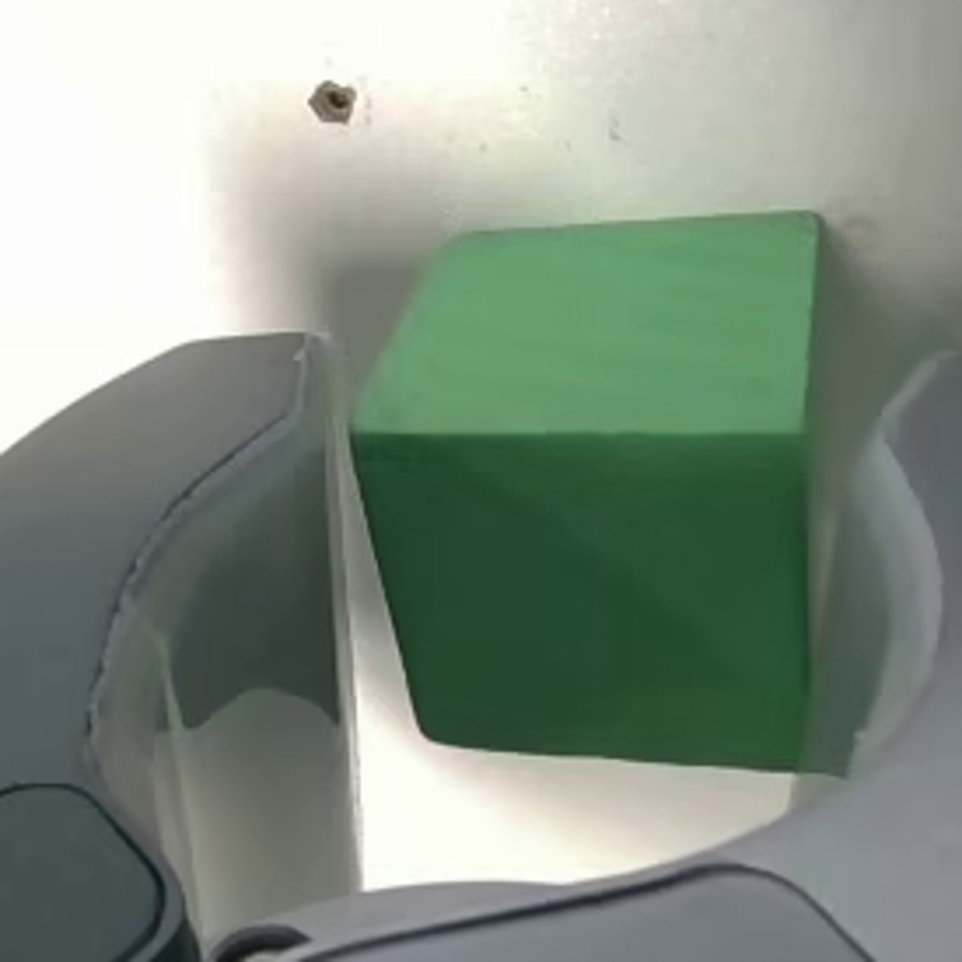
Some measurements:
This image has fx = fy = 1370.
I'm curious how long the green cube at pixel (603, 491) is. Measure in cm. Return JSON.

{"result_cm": 5.5}

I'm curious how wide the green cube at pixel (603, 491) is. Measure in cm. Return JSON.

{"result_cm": 3.8}

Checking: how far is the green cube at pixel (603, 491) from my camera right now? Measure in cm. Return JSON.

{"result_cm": 11.3}

